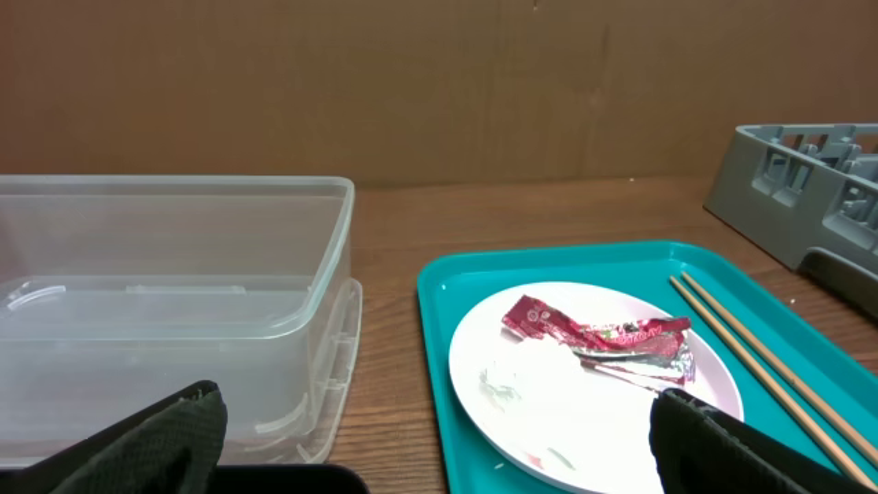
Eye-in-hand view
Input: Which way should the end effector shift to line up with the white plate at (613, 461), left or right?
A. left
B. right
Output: B
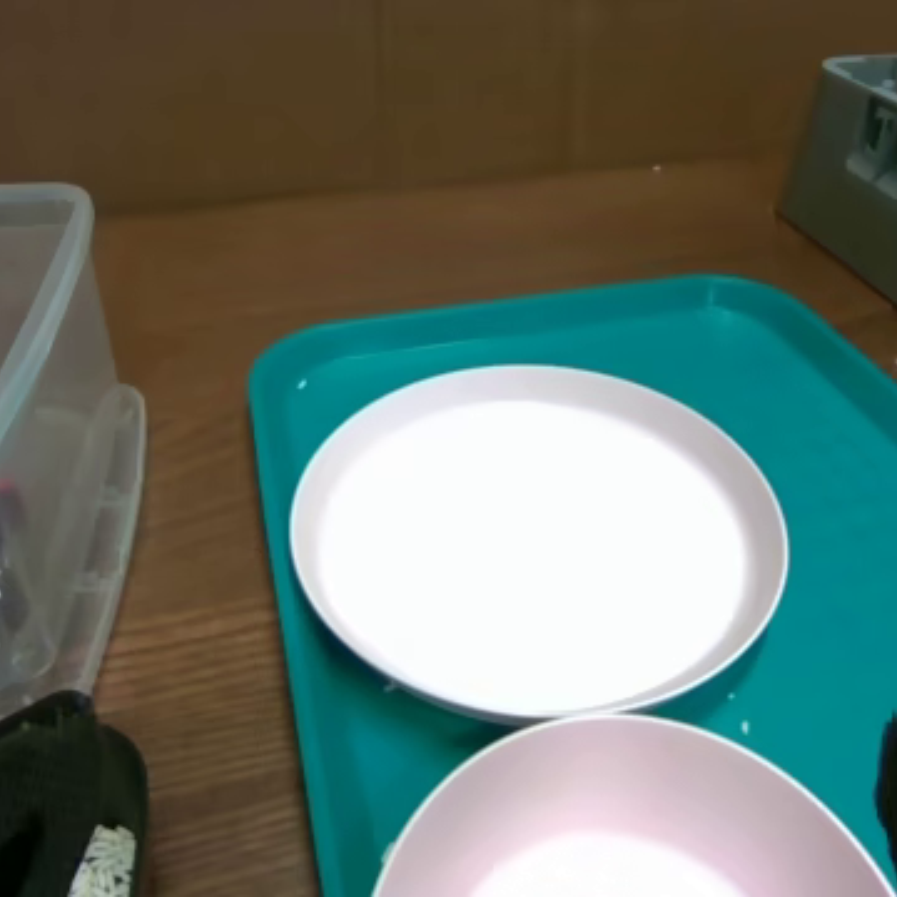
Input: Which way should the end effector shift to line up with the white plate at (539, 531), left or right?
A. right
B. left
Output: A
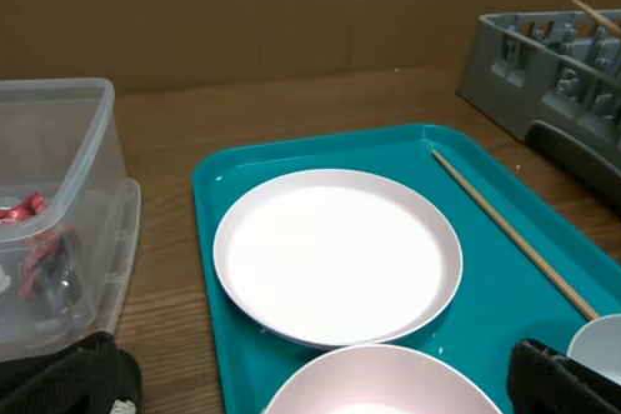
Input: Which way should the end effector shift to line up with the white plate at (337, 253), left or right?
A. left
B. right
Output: B
